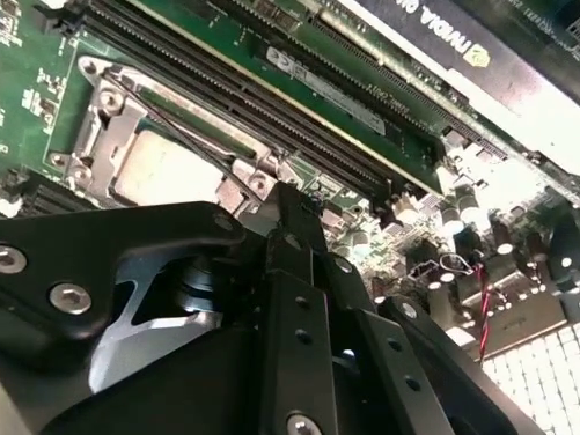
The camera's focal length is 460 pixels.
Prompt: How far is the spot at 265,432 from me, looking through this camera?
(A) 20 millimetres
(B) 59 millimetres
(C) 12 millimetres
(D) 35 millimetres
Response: (B)

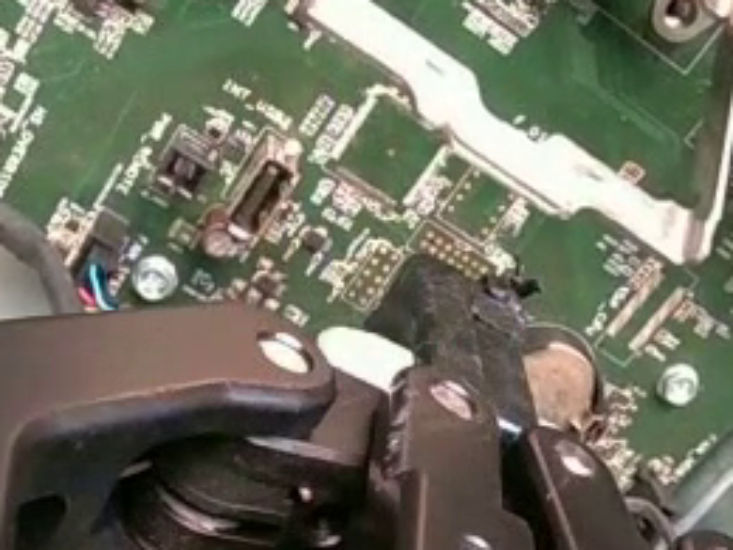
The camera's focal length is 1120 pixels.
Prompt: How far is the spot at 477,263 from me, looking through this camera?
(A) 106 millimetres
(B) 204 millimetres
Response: (B)

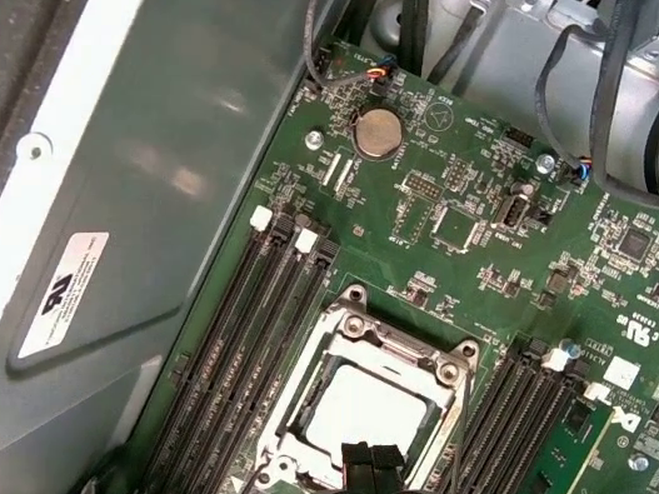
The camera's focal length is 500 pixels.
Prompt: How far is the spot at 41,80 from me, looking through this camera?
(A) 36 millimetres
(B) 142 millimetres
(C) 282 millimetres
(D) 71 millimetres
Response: (D)

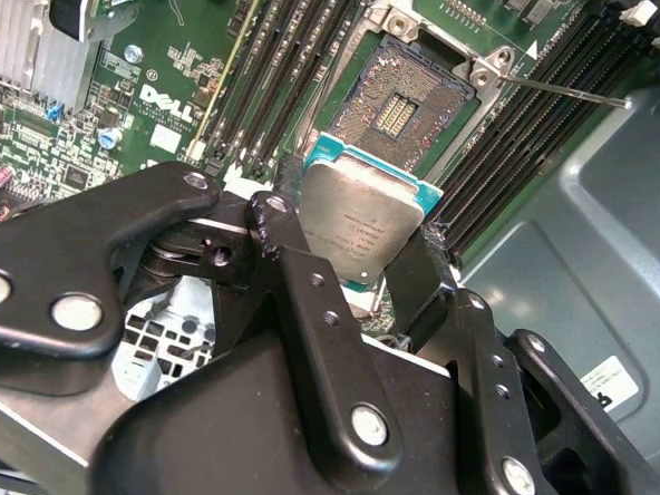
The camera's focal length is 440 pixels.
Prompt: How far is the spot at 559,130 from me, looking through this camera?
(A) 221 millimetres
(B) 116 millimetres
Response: (A)

